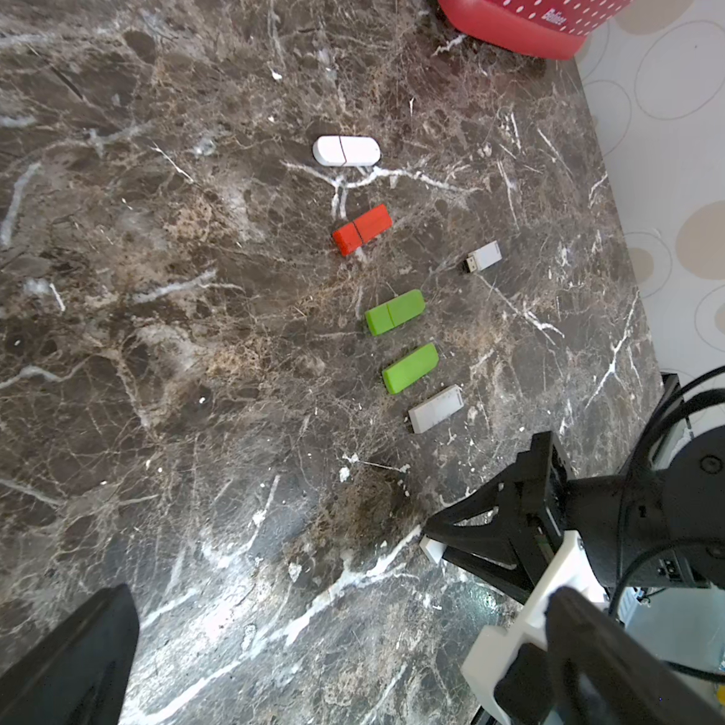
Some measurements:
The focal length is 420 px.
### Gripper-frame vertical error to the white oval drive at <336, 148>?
up by 8.7 cm

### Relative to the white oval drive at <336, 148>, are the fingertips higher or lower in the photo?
lower

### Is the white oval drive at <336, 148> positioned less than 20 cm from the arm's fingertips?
no

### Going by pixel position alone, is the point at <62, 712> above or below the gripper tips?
below

